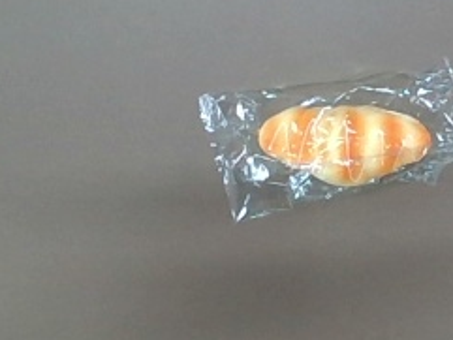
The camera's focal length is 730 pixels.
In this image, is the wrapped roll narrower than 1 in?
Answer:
no
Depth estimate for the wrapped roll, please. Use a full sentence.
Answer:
The image puts the wrapped roll at a depth of 21.1 in.
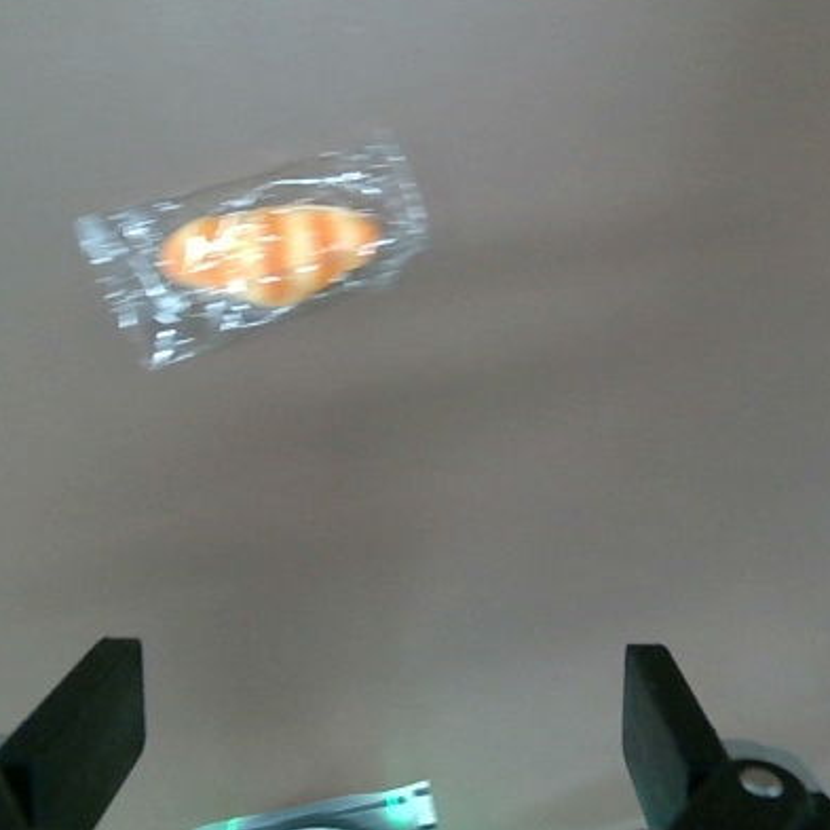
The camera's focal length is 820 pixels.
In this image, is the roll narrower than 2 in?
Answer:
no
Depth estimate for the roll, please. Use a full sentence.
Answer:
The image puts the roll at a depth of 18.8 in.
